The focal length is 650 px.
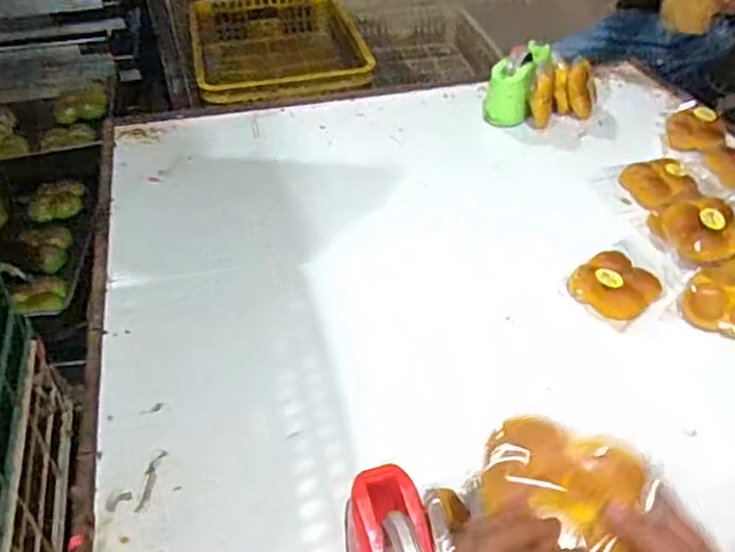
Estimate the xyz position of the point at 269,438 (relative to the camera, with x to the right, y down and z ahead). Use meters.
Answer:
(-0.122, 0.202, 0.803)

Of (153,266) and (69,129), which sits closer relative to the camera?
(153,266)

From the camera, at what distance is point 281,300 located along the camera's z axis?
3.234 ft

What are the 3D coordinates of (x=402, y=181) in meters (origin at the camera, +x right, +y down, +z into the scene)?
(0.067, -0.181, 1.261)

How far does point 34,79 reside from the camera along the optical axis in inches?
65.00

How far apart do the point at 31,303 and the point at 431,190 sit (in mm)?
796

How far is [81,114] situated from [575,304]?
4.274 ft

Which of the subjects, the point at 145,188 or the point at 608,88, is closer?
the point at 145,188

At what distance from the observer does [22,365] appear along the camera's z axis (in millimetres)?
687

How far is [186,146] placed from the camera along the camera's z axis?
1.329 metres

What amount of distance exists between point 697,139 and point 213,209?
940 mm

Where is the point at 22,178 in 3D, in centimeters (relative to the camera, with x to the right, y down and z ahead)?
(-77.5, -21.8, 146.5)

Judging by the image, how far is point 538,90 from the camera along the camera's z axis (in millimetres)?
1345

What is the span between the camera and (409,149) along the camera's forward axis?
1.345 metres

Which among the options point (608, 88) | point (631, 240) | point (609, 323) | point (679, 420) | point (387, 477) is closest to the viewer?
point (387, 477)

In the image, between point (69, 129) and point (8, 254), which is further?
point (69, 129)

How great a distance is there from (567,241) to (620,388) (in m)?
0.328

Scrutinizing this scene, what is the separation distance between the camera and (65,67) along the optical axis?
1694 millimetres

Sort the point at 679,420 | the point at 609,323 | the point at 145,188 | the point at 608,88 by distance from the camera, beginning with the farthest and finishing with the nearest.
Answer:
the point at 608,88 → the point at 145,188 → the point at 609,323 → the point at 679,420

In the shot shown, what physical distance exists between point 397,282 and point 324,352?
0.630 feet

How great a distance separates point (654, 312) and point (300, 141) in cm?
76.6

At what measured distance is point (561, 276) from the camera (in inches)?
39.09

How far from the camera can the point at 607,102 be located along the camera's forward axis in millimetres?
1436
